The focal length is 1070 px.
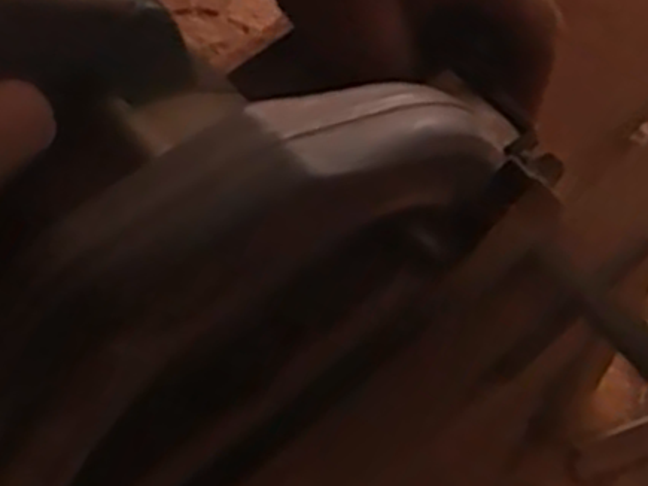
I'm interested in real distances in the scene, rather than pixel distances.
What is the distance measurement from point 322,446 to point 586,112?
0.244 metres

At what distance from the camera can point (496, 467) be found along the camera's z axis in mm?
1023

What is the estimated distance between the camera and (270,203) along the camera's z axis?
25.2cm

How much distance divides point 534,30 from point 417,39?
46 millimetres

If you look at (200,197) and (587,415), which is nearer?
(200,197)

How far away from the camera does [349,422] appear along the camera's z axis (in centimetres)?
37.1

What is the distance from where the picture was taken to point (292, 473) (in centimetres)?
36.8

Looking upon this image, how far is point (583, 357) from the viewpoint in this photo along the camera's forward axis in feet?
3.415

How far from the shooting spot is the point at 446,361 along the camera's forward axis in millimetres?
373

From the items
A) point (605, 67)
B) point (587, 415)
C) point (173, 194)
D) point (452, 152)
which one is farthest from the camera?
point (587, 415)

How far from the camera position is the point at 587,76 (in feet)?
1.728

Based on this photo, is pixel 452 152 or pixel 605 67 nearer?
pixel 452 152

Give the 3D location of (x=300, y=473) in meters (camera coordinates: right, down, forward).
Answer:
(-0.008, 0.079, 0.369)

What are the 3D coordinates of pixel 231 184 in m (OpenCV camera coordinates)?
(-0.021, -0.014, 0.251)

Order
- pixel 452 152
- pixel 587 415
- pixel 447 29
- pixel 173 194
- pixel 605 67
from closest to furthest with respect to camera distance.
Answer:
pixel 173 194, pixel 452 152, pixel 447 29, pixel 605 67, pixel 587 415

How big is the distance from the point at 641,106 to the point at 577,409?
22.50 inches

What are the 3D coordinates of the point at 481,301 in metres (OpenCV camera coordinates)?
(0.055, 0.021, 0.371)

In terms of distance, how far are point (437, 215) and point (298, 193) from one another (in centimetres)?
7.6

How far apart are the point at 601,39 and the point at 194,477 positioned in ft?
1.015

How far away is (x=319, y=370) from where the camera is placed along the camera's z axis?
0.358 meters

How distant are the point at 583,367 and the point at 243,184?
84.4 centimetres

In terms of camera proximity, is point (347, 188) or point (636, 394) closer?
point (347, 188)

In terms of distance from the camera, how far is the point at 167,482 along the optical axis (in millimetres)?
351
